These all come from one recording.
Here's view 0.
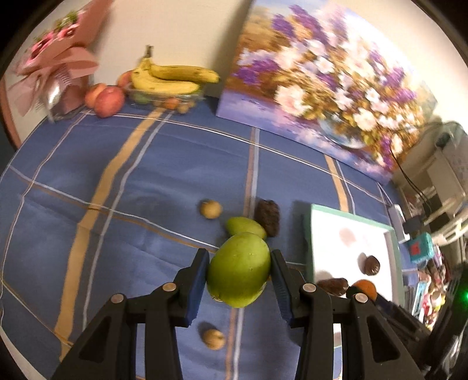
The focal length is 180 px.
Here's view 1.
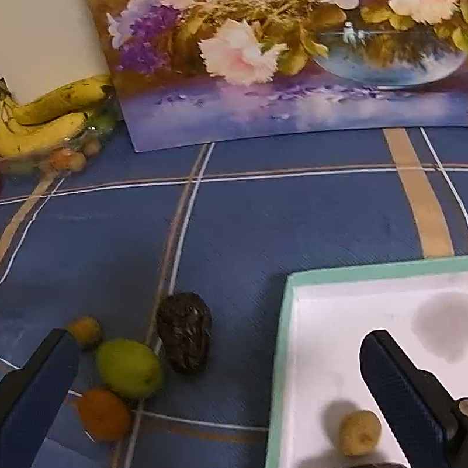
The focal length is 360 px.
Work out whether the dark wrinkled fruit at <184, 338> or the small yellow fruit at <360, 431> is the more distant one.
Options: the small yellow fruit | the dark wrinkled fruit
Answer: the dark wrinkled fruit
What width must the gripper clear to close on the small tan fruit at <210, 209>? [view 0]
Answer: 1.3 inches.
